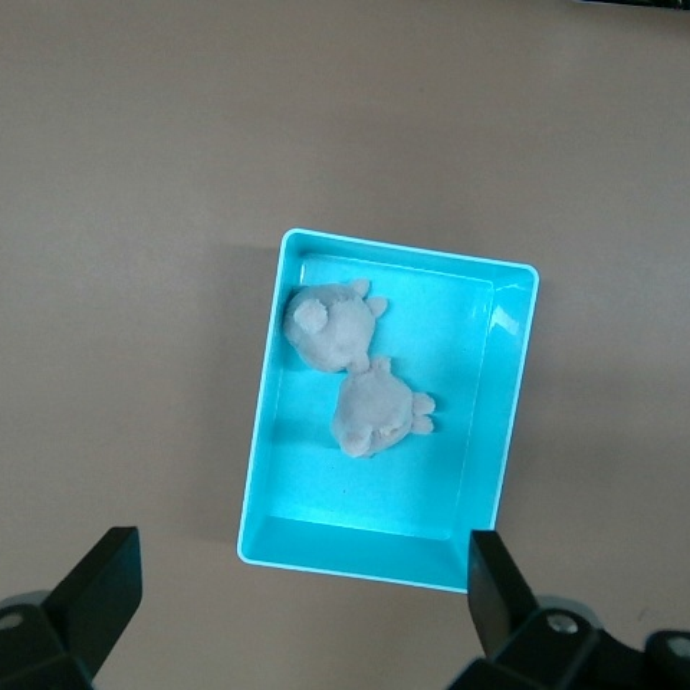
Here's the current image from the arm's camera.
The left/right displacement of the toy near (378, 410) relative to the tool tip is 4.8cm to the right.
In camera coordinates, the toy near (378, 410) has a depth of 55.0cm.
